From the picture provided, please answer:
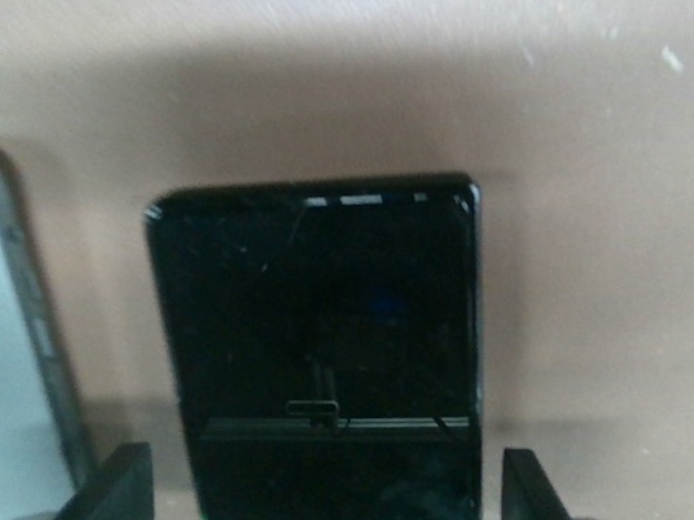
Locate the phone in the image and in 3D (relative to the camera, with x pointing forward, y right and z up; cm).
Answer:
(322, 368), at (12.6, -0.5, -2.3)

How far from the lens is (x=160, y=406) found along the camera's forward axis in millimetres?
158

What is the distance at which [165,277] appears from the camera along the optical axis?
0.405 feet

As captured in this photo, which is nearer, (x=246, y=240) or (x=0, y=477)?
(x=246, y=240)

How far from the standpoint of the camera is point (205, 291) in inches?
4.85

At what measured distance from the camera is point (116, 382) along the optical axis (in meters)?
0.156

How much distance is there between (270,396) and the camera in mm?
129

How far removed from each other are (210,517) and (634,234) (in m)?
0.118

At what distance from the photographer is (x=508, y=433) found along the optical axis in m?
0.152

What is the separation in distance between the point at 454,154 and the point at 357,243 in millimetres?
31

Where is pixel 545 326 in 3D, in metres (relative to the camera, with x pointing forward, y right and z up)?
(0.141, 0.048, -0.016)

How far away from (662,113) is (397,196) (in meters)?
0.061

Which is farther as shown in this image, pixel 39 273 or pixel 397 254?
pixel 39 273

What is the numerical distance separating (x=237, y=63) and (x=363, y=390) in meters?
0.074

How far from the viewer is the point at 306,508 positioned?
13.8 centimetres

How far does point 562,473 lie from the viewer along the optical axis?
0.508 feet

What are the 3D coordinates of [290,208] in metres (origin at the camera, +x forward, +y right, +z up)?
(0.116, -0.011, 0.010)
